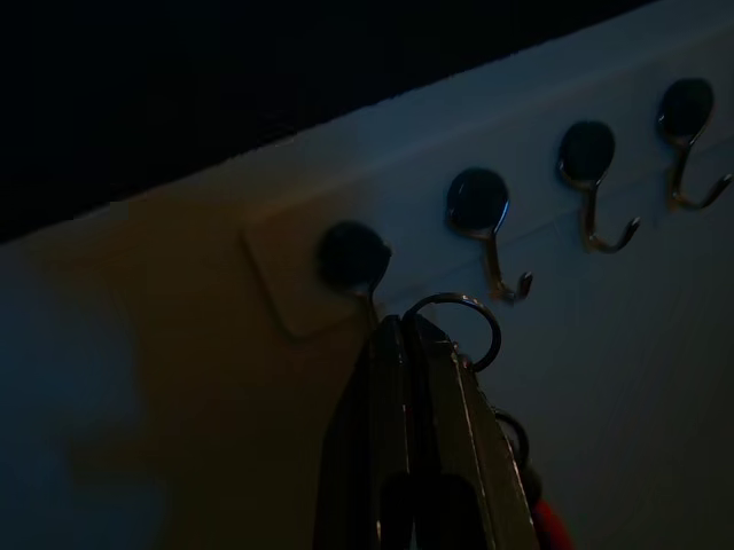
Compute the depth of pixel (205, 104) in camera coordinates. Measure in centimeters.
11.6 centimeters
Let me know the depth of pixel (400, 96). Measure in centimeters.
12.8 centimeters
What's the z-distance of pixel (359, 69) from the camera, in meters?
0.125 meters
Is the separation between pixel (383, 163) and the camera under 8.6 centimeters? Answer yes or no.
No
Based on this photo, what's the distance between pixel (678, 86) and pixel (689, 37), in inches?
0.6 inches
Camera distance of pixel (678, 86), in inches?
5.9 inches
